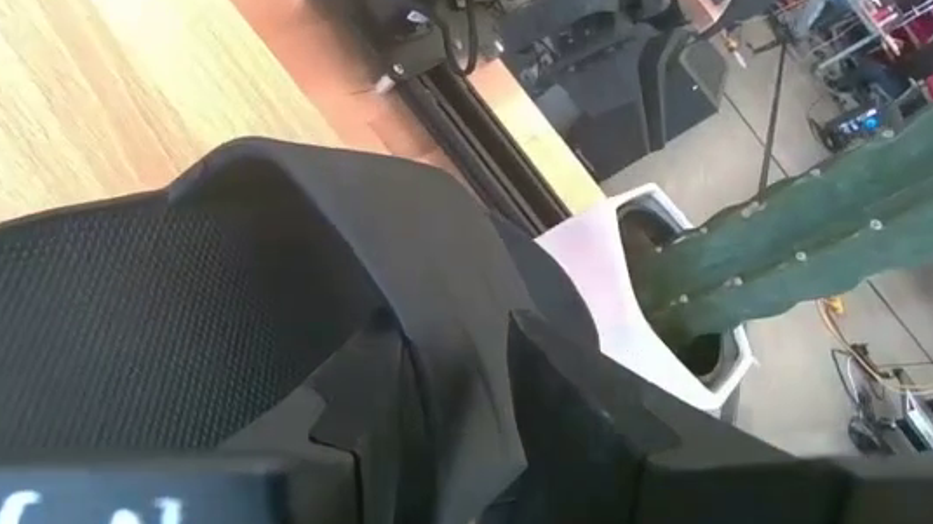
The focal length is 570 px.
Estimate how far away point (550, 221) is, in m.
0.525
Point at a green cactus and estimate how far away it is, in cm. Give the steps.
Location: (846, 221)
Edges: (783, 181), (838, 294)
Size in pixels = sqrt((838 - 783)^2 + (294 - 181)^2) = 126 px
Physical size ≈ 6.2 cm
Distance from the camera = focal length * physical size / size in pixels = 570 * 6.2 / 126 = 28.0 cm
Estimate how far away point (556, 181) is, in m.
0.587
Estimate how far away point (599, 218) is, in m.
0.330
